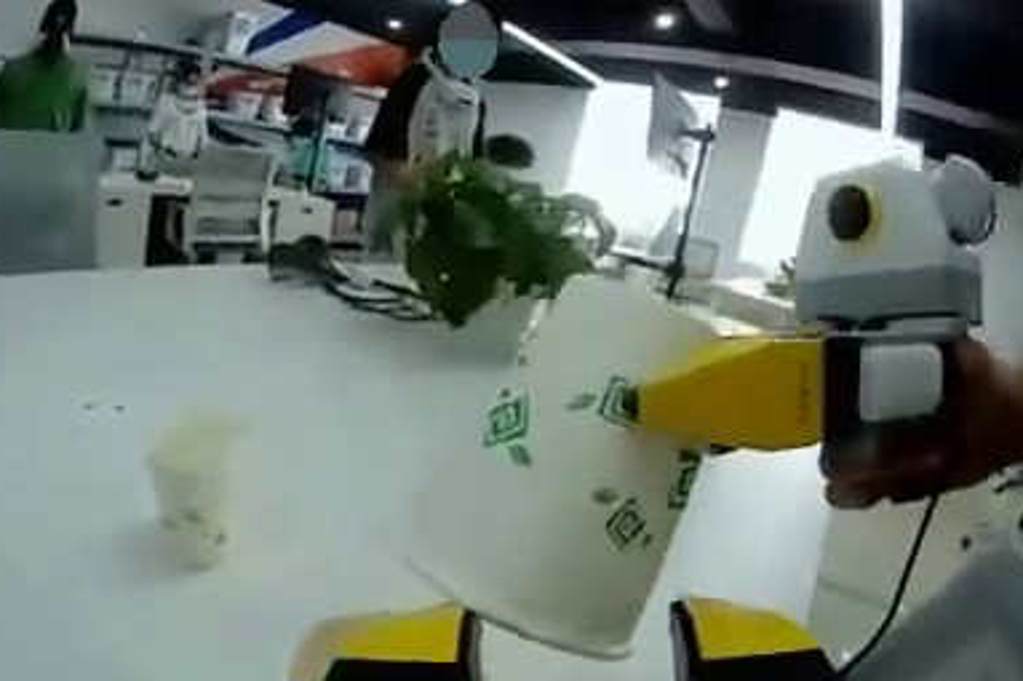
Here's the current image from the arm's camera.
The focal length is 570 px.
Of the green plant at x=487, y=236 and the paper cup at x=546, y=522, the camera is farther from the green plant.
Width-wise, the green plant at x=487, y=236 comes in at thirty centimetres.
